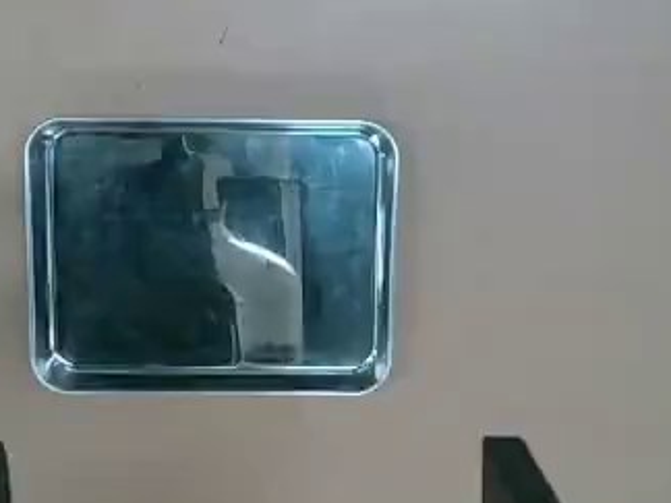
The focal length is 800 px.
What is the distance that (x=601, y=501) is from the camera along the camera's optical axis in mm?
662

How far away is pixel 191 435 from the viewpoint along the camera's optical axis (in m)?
0.63

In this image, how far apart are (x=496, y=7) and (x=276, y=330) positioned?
0.28 m

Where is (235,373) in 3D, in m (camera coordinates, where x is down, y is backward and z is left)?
(0.090, -0.613, 0.076)

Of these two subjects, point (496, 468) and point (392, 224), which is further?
point (392, 224)

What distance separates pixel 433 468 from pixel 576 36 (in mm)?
345

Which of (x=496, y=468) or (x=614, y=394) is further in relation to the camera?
(x=614, y=394)

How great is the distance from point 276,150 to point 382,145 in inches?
3.00

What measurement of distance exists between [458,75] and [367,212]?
11.9cm

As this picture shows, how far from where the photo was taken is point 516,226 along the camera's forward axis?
604 mm

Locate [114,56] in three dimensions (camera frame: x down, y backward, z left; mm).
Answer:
(-139, -554, 157)

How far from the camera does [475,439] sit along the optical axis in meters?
0.64

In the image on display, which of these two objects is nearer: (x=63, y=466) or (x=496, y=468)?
(x=496, y=468)

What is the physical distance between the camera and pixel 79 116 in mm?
563

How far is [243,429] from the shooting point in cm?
62.9

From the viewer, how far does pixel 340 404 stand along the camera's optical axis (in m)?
0.63

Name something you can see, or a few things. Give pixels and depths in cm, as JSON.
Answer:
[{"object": "tray", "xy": [212, 257], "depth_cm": 59.0}]

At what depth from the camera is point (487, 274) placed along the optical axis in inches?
24.07
